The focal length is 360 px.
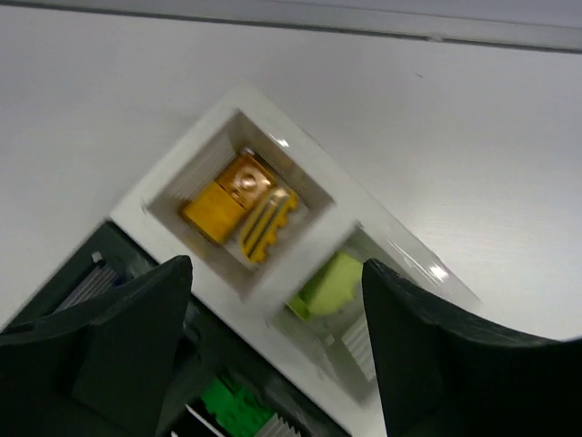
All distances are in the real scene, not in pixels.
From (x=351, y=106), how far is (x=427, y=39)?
0.097 m

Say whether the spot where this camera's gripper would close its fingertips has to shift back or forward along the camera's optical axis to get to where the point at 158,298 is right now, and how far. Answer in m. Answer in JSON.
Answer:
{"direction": "back", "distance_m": 0.036}

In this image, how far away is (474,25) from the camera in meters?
0.329

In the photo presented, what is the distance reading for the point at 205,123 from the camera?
190 mm

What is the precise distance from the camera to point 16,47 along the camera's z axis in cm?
30.8

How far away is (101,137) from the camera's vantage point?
0.312 meters

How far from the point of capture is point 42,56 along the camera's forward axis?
0.309 meters

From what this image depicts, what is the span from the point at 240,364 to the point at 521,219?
0.961 ft

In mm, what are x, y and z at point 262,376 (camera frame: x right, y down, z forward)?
(-14, 83, 194)

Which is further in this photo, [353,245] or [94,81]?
[94,81]

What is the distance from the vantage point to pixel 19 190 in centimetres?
31.1

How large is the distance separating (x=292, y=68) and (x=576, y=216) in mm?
301

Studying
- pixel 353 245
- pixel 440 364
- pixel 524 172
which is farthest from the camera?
pixel 524 172

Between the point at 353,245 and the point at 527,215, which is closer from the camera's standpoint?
the point at 353,245

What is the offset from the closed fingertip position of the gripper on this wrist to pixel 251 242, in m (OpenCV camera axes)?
(-0.021, -0.003, 0.117)

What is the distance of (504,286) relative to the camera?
13.05 inches

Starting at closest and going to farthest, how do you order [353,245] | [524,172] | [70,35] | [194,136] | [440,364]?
[440,364], [194,136], [353,245], [70,35], [524,172]

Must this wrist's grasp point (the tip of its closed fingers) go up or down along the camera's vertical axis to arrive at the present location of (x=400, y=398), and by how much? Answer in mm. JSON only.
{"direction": "down", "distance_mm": 31}

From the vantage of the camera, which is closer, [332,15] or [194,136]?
[194,136]

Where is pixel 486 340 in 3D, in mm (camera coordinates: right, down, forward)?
(37, 22, 66)

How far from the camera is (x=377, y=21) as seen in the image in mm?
322

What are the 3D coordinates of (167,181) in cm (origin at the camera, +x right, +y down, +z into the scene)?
(-6.4, -2.3, 18.9)

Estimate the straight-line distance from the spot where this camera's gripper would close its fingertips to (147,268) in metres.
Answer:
0.081

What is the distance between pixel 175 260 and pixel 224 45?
0.815 ft

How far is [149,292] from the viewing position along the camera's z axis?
0.349 ft

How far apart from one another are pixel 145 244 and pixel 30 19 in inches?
10.59
